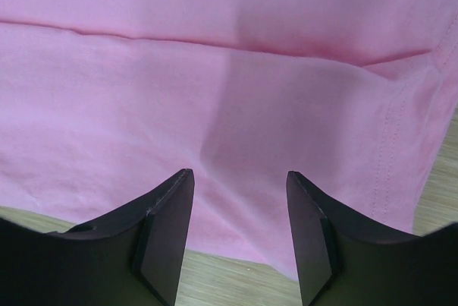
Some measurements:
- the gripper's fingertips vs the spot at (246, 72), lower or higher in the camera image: lower
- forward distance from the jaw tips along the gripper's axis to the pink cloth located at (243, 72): 6.0 cm
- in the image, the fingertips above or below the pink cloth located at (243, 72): below
